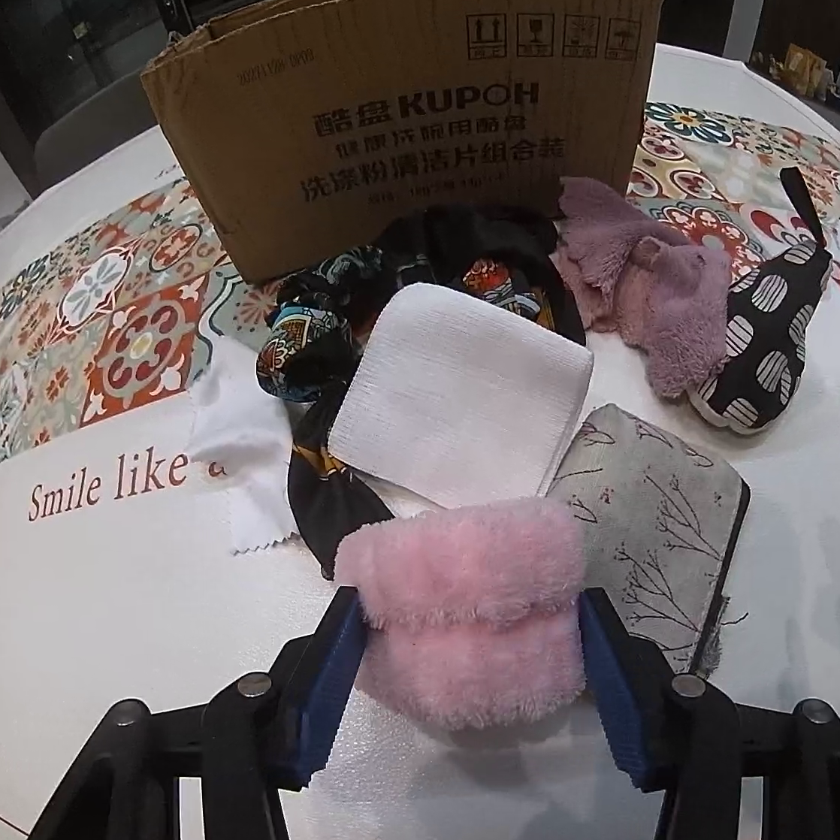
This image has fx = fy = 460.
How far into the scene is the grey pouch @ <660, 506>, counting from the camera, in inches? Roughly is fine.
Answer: around 6 inches
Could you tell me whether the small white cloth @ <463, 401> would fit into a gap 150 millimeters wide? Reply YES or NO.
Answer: YES
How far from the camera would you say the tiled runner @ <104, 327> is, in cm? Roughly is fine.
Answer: around 25 centimeters
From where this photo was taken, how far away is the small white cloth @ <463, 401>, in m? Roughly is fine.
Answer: around 0.16 meters
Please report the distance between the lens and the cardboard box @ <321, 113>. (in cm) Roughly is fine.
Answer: around 15 centimeters
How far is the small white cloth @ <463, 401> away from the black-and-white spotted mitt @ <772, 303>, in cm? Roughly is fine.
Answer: around 13 centimeters
